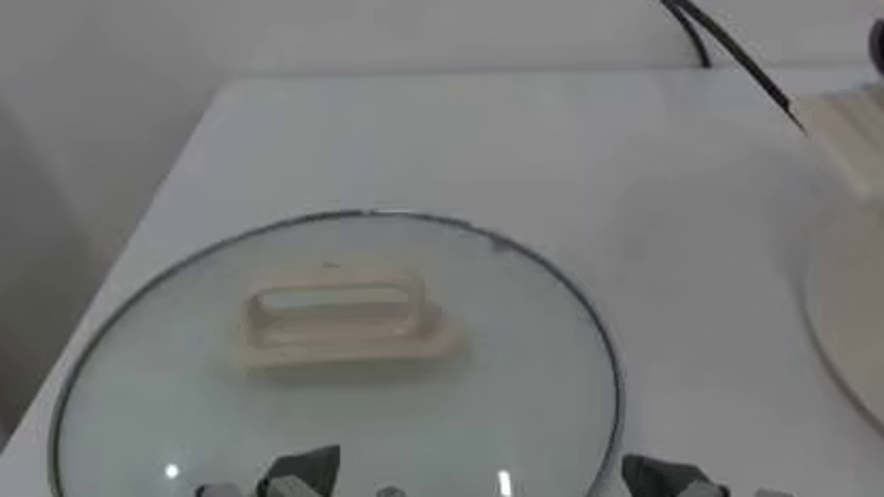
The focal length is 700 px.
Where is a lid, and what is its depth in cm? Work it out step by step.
Pixel: (383, 334)
Opposite edges: (51, 468), (603, 327)
Size in pixels = √((603 − 51)² + (468 − 327)²) = 570 px
Actual size ≈ 27.9 cm
Distance = focal length × actual size / size in pixels = 700 × 27.9 / 570 = 34.3 cm
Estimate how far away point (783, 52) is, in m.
0.641
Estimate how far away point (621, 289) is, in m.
0.409
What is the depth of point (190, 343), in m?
0.373
